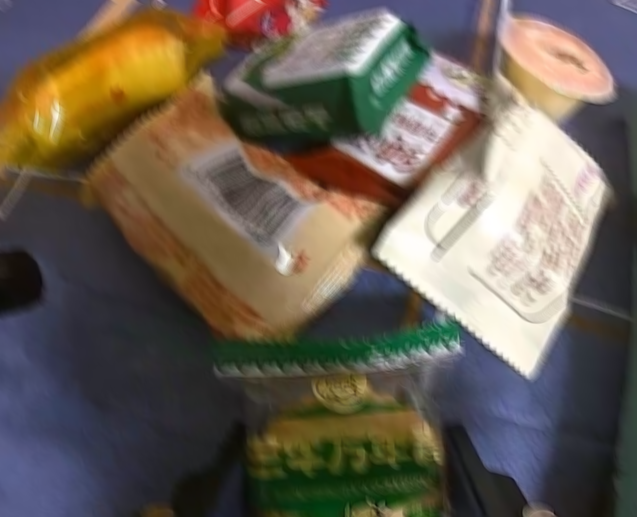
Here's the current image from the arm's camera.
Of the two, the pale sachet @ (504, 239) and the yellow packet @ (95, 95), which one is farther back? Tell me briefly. That would be the yellow packet.
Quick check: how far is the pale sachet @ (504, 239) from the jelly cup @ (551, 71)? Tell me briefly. 70 mm
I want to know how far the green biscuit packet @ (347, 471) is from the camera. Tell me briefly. It's roughly 87 mm from the lens.
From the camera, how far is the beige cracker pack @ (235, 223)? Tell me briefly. About 118 mm from the camera.
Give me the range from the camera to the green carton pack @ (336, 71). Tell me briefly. Looks like 117 mm.
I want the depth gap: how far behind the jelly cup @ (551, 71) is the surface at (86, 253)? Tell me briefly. The gap is 30 mm.
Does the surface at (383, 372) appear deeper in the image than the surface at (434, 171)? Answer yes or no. no
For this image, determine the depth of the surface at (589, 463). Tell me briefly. Roughly 108 mm from the viewpoint.
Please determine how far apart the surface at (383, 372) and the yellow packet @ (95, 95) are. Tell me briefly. It's about 142 mm.
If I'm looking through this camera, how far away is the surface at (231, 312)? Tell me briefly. That's 118 mm.
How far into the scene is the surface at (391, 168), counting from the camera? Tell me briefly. 130 mm.
